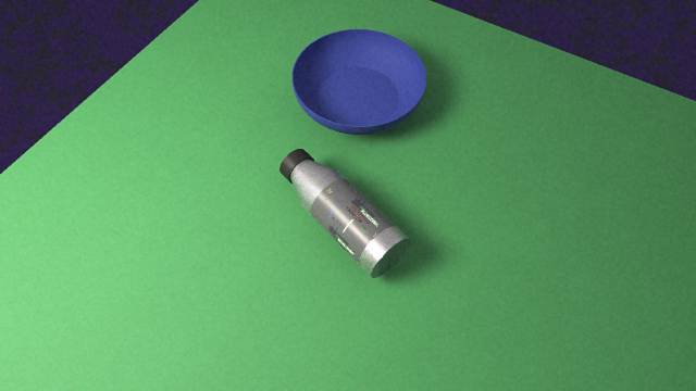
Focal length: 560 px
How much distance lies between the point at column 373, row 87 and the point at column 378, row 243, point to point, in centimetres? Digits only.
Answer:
20.7
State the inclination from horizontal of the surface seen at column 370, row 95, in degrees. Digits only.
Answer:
0
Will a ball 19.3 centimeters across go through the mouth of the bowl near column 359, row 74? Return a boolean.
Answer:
False
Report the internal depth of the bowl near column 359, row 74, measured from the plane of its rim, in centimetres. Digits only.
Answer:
3.1
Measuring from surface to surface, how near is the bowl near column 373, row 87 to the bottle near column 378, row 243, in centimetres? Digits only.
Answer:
3.5
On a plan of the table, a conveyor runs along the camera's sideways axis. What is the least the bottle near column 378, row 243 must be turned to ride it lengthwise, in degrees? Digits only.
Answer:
49
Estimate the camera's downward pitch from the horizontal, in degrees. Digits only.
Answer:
58
